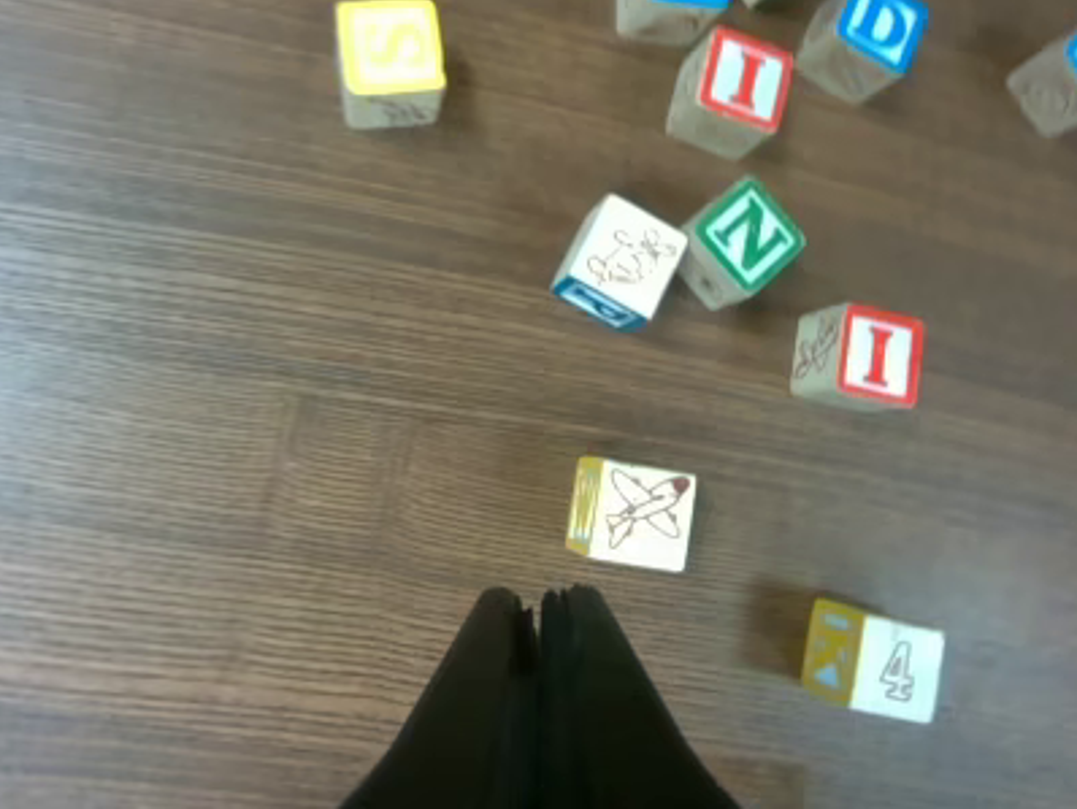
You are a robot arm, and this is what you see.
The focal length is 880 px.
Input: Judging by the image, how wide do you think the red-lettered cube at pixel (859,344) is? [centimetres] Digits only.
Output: 4.1
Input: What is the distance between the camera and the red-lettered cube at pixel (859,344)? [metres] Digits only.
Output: 0.289
